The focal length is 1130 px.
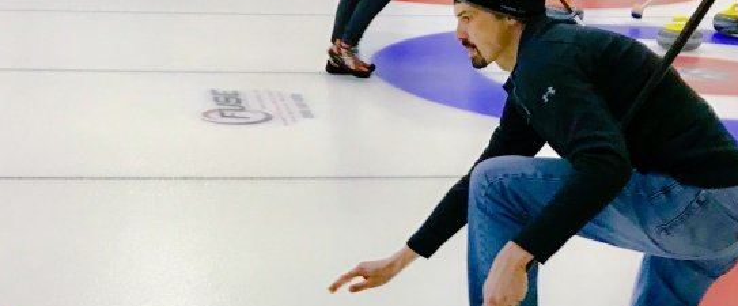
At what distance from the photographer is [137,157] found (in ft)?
14.0

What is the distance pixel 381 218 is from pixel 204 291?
848 mm

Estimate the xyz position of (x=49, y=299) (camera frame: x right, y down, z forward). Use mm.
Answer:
(-848, 390, 2982)

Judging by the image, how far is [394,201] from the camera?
155 inches

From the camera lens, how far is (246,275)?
3.22 metres

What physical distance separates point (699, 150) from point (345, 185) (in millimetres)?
1915

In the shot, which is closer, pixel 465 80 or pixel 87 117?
pixel 87 117

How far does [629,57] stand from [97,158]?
2.52 metres

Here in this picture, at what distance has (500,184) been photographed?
2.31 meters

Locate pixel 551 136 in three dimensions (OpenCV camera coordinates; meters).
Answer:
(0.35, -0.03, 2.22)

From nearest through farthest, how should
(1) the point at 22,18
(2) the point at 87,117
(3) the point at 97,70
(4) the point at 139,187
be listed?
(4) the point at 139,187 < (2) the point at 87,117 < (3) the point at 97,70 < (1) the point at 22,18

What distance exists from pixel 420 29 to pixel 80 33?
2.12 meters

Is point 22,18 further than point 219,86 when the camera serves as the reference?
Yes

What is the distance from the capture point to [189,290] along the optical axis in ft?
10.1

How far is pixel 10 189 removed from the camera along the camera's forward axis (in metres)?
3.83

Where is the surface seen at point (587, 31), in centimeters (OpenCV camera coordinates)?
(43, -24, 228)

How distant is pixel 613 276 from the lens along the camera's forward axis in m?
3.36

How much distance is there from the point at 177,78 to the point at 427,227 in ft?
10.7

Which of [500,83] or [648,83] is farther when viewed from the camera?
[500,83]

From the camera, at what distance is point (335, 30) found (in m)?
5.76

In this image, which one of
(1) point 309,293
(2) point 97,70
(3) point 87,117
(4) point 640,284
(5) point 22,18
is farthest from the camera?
(5) point 22,18

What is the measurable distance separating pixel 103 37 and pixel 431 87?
208 cm

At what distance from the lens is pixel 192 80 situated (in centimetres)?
554
